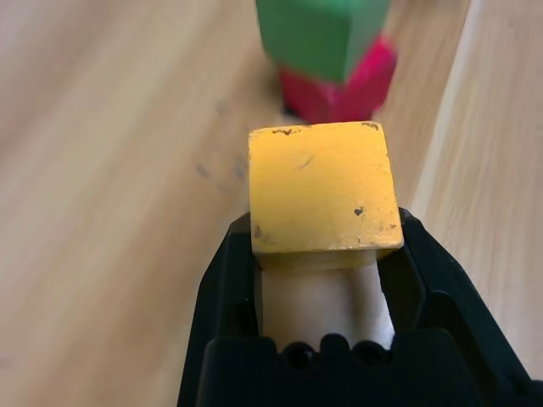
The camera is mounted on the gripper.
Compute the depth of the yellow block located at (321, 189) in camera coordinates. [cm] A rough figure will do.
10
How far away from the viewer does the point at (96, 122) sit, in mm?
182
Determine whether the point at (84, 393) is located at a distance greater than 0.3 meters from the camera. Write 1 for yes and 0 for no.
0
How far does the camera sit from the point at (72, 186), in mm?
167
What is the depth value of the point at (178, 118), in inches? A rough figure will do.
7
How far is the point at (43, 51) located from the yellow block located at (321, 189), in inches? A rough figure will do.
8
